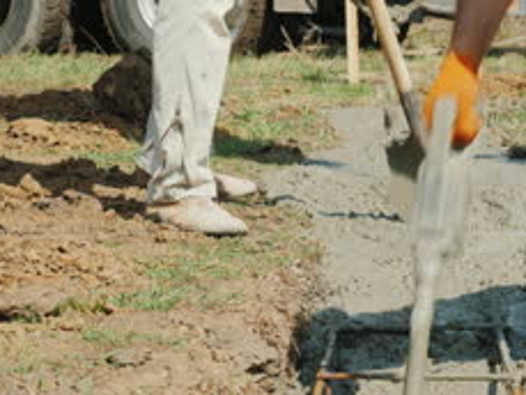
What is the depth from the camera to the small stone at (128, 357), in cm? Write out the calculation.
Opposite edges: (105, 359), (151, 356)
True size across the line of sight ≈ 10.9 cm
Size in the image = √((151 - 105)² + (359 - 356)²) = 46 px
Focal length ≈ 1300 px
Depth = focal length · true size / size in the image = 1300 · 10.9 / 46 = 308.0 cm
